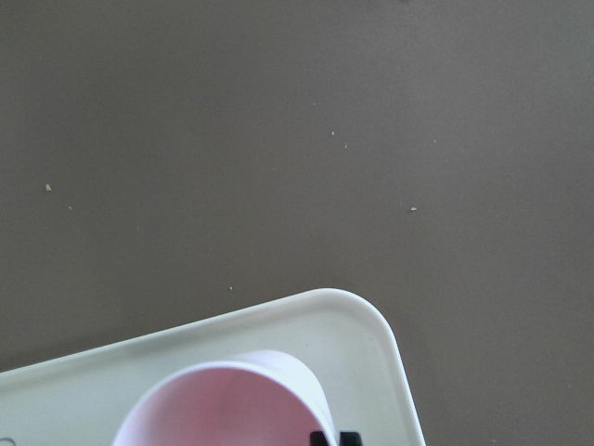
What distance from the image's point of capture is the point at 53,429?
238mm

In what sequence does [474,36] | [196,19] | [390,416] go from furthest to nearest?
1. [196,19]
2. [474,36]
3. [390,416]

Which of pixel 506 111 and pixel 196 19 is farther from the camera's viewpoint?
pixel 196 19

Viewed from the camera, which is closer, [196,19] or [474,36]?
[474,36]

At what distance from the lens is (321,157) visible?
0.795 feet

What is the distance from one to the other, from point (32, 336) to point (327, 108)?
215 mm

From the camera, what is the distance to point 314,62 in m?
0.249

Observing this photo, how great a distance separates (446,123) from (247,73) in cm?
11.8

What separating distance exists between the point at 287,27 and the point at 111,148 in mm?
127

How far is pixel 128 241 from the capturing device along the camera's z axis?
9.78 inches

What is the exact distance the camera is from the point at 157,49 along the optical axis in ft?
0.858

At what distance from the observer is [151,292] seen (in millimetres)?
243

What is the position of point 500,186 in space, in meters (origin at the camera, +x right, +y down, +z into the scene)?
(0.108, -0.019, 0.229)

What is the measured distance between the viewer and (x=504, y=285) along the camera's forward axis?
0.731 feet

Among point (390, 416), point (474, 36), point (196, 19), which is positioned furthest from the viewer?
point (196, 19)

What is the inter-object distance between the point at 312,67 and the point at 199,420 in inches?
7.88

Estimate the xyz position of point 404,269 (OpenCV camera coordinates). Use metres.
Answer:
(0.057, 0.026, 0.229)

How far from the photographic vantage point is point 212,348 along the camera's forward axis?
234mm

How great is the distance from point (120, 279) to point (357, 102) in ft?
0.555

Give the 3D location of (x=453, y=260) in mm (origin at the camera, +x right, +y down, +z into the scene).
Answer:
(82, 21, 227)

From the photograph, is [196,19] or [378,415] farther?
[196,19]

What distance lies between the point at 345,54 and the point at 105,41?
0.149 m

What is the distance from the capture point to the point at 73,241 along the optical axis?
0.252 m
